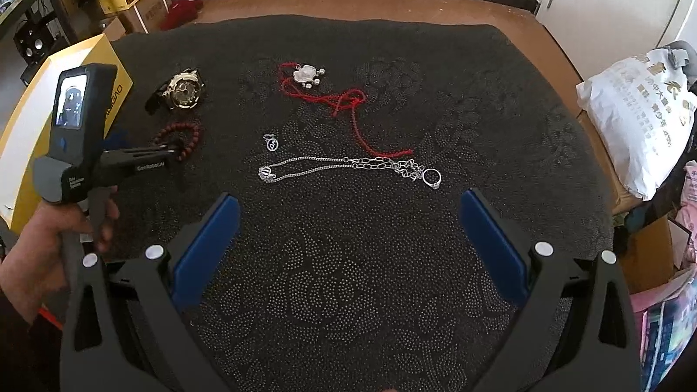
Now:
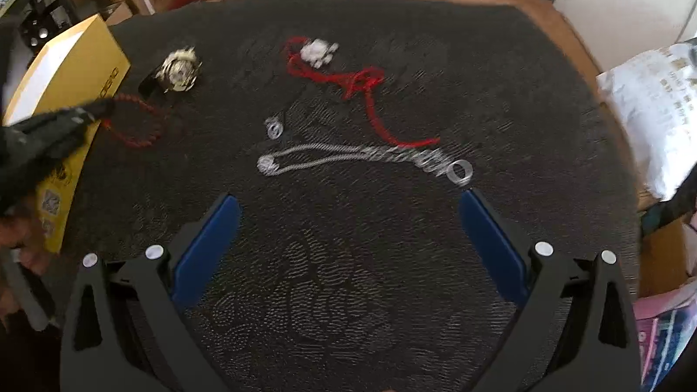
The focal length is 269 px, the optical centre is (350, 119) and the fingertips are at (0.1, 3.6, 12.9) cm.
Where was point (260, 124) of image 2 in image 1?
[259, 139]
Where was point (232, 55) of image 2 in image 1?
[231, 77]
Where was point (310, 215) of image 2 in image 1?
[305, 215]
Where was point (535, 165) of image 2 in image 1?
[505, 172]
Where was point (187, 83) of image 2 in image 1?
[191, 102]
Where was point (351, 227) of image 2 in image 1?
[340, 224]
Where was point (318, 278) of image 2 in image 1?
[313, 269]
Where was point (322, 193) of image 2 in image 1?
[315, 197]
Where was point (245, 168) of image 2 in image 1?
[246, 177]
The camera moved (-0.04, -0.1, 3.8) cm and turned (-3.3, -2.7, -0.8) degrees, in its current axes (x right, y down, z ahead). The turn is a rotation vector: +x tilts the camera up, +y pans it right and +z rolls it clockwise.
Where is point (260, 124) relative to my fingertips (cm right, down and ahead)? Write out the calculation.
Same point in image 1: (259, 139)
Lens distortion: too large to triangulate
Depth ≈ 24.1 cm
Right of the camera ≈ -8.5 cm
Down from the camera ≈ 0.5 cm
From the fingertips = (right, down, depth) - fingertips = (-8.5, 0.5, 24.1) - (0.1, 3.6, 12.9) = (-8.6, -3.1, 11.2) cm
Would the fingertips close on that exact spot? no
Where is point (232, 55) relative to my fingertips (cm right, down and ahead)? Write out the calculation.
Same point in image 1: (231, 77)
Lens distortion: too large to triangulate
Depth ≈ 30.2 cm
Right of the camera ≈ -14.6 cm
Down from the camera ≈ -7.9 cm
From the fingertips = (right, down, depth) - fingertips = (-14.6, -7.9, 30.2) - (0.1, 3.6, 12.9) = (-14.7, -11.5, 17.3) cm
Would the fingertips close on that exact spot? no
